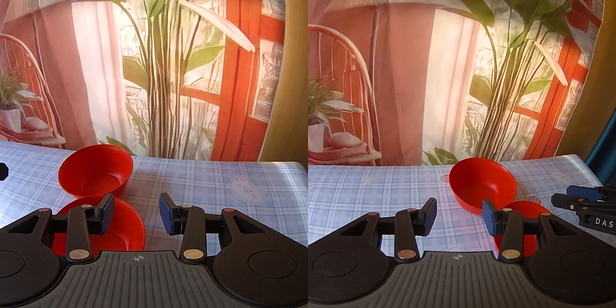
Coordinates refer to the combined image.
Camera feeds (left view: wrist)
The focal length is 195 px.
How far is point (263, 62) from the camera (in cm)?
25.4
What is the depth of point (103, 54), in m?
0.345
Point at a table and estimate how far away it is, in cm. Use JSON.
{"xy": [237, 178], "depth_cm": 31.1}
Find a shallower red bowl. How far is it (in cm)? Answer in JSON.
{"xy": [125, 230], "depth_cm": 23.2}
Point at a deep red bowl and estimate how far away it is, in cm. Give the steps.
Location: (96, 173)
Edge pixels: (58, 172), (132, 170)
Apparent span = sqrt((132 - 58)^2 + (172 - 170)^2) = 74 px
True span ≈ 11.6 cm
Distance from the camera = focal length * true span / apparent span = 195 * 11.6 / 74 = 30.6 cm
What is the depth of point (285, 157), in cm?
38.9
